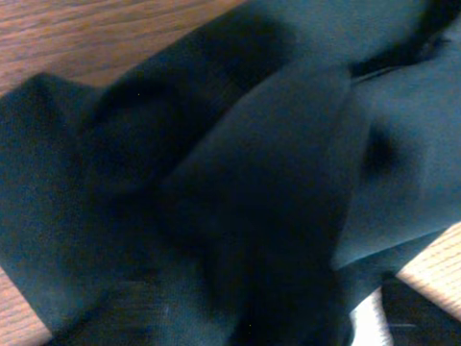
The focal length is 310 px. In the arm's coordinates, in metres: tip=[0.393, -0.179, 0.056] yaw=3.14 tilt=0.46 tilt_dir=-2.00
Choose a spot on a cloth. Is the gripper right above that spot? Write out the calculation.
Cloth: pixel (334, 124)
Going straight down, the gripper lands at: (243, 236)
Error right in the image ≈ 0.045 m
Error up in the image ≈ 0.056 m
Image right, in the arm's axes = (cos(yaw), sin(yaw)) = (cos(3.14), sin(3.14)) = (-1.000, 0.002)
Image up, in the arm's axes = (-sin(yaw), cos(yaw)) = (-0.002, -1.000)
Move = error right × image right + error up × image up = 0.045 × (-1.000, 0.002) + 0.056 × (-0.002, -1.000) = (-0.045, -0.056) m
Target = tip + move = (0.393, -0.179) + (-0.045, -0.056) = (0.348, -0.235) m
Length of the move = √((-0.045)² + (-0.056)²) = 0.072 m
Lined up (within 0.02 m)? 0.072 ≥ 0.02, so no
